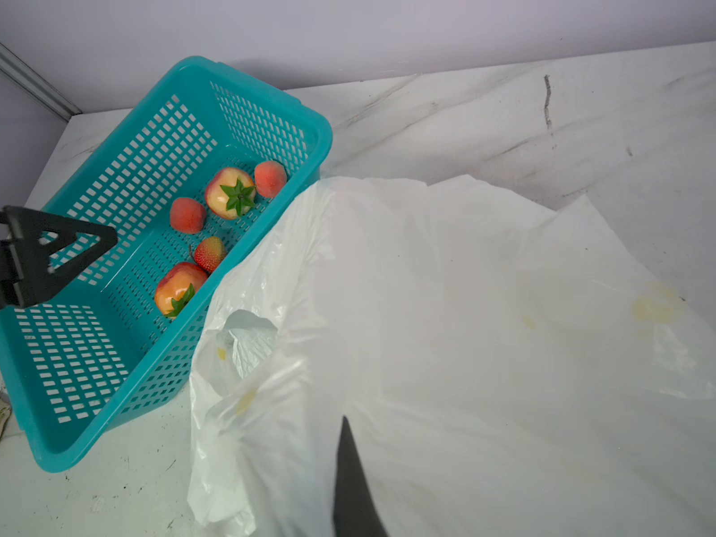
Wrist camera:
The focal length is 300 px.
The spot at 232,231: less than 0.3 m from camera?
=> no
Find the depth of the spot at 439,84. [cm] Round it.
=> 39
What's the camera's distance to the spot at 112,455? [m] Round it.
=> 0.31
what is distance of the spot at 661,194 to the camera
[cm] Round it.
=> 30
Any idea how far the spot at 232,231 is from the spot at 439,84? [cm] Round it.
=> 31
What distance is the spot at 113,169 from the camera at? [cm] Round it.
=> 33
